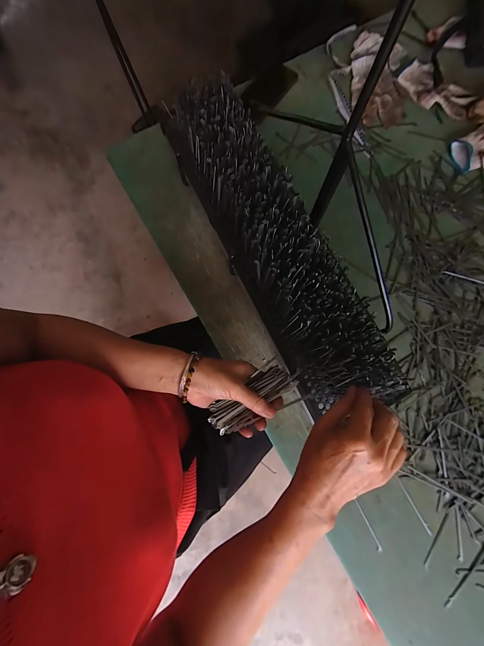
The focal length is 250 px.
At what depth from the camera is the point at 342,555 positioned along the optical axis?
0.394m

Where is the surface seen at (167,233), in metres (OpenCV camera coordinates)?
(-0.152, -0.182, 0.516)

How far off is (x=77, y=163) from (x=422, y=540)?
1843mm

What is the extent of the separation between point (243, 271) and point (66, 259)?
121.0 centimetres

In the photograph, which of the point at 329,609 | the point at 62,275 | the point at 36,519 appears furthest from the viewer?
the point at 62,275

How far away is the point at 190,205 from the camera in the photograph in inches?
20.28

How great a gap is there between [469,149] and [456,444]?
0.580m

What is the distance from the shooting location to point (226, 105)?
40.8cm

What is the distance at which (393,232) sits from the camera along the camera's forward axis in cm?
50.3

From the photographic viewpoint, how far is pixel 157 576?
0.707ft

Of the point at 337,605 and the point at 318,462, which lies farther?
the point at 337,605

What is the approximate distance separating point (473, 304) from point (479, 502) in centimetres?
33.3

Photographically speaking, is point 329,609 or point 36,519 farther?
point 329,609

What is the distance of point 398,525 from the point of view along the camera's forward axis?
0.405 metres

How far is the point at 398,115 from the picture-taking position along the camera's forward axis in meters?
0.560

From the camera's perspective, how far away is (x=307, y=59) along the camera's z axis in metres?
0.581

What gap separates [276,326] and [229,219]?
186 mm

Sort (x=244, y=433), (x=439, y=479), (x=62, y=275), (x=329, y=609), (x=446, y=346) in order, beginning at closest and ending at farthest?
1. (x=244, y=433)
2. (x=439, y=479)
3. (x=446, y=346)
4. (x=329, y=609)
5. (x=62, y=275)

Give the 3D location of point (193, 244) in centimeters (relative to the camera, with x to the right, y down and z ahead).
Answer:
(-9.5, -15.3, 49.6)

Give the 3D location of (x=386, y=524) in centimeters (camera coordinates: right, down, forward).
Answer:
(23.2, 32.5, 40.7)

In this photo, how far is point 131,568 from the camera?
0.199 meters

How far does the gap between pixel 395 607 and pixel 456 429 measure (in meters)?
0.287

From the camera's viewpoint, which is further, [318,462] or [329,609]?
[329,609]
